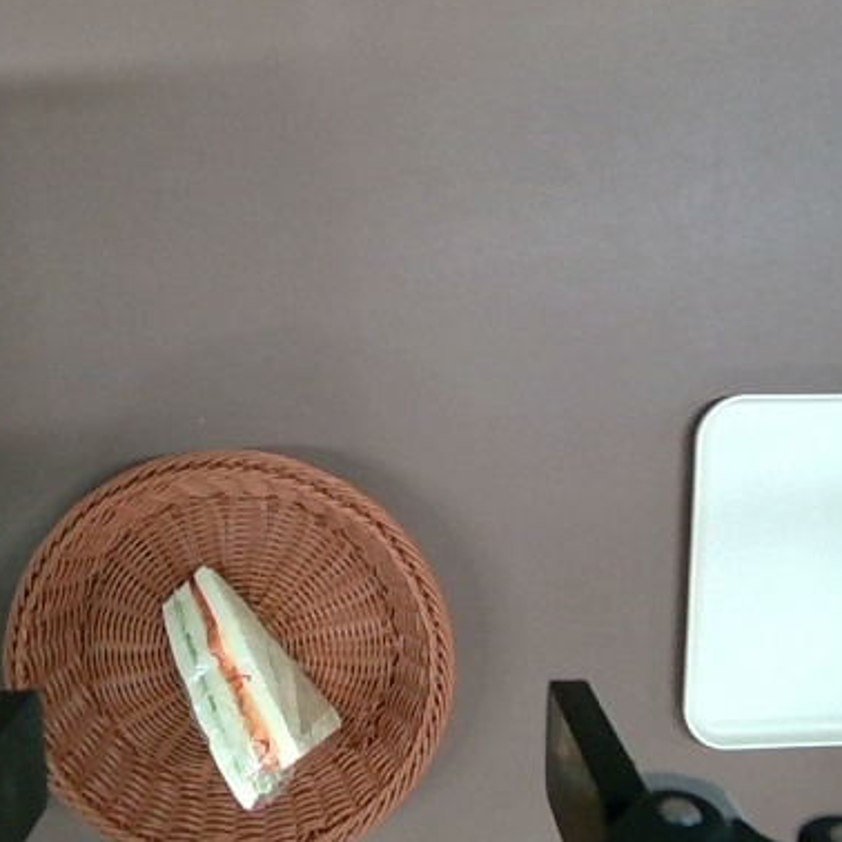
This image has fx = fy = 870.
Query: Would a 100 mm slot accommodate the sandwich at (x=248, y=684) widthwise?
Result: yes
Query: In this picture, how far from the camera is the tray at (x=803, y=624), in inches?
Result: 24.9 in
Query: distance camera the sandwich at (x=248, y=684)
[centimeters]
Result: 52.2 cm
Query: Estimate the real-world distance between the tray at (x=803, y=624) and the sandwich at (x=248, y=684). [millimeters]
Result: 403 mm
